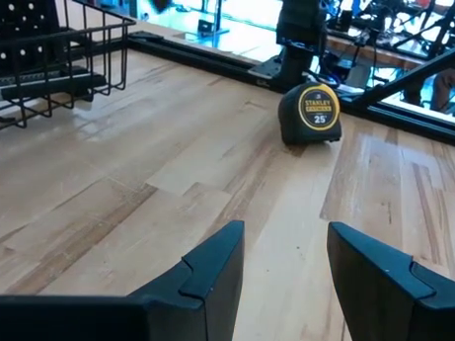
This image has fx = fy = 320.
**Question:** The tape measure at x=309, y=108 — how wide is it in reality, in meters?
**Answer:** I'd say 0.084 m.

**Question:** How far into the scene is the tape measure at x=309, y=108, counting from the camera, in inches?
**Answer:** 16.8 in or so.

